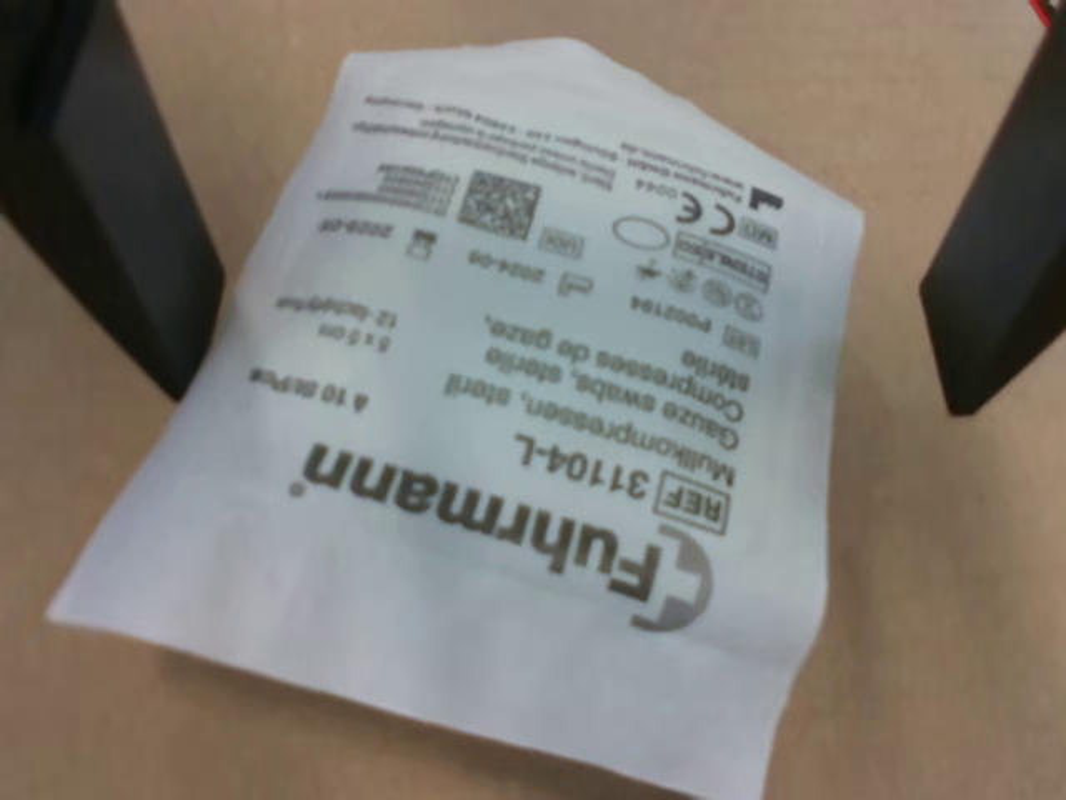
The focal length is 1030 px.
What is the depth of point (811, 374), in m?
0.12
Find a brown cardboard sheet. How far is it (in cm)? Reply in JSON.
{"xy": [931, 635], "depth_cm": 13.2}
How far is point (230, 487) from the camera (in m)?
0.10
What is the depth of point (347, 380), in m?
0.11
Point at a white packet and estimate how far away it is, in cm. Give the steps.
Location: (482, 432)
Edge pixels: (232, 308), (827, 471)
Apparent size = √((827 - 232)² + (471 - 308)²) = 617 px
Physical size ≈ 6.9 cm
Depth = focal length × physical size / apparent size = 1030 × 6.9 / 617 = 11.5 cm
